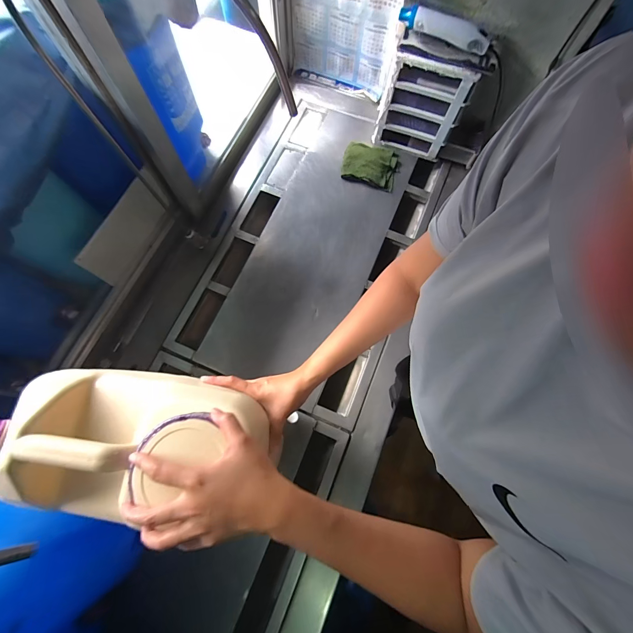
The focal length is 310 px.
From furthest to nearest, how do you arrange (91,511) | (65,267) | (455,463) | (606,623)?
(65,267), (91,511), (455,463), (606,623)

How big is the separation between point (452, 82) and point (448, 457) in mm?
896

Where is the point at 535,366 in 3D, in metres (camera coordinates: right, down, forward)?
(0.153, 0.035, 0.219)

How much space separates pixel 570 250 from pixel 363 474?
0.66 metres

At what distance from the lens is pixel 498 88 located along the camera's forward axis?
864 mm

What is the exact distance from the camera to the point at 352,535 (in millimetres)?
303

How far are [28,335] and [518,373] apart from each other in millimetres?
903

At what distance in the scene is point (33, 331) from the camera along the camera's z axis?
69.0cm

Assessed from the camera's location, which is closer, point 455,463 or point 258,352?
point 455,463

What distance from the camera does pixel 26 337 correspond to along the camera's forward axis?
683mm

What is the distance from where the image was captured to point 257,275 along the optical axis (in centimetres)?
84.8

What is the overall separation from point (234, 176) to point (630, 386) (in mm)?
1039

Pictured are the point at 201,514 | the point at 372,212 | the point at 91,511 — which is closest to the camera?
the point at 201,514

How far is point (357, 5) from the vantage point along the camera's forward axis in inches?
34.45

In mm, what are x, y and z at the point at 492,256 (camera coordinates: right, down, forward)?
(143, -49, 253)

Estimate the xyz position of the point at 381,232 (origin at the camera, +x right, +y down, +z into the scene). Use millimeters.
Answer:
(189, -243, 901)

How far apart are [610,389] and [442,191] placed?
0.89 meters

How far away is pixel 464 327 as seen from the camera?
26.6 cm

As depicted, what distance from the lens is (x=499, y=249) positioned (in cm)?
24.8

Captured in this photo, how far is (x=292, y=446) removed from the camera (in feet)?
2.35

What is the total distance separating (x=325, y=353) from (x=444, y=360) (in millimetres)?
213

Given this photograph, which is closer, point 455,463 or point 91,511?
point 455,463
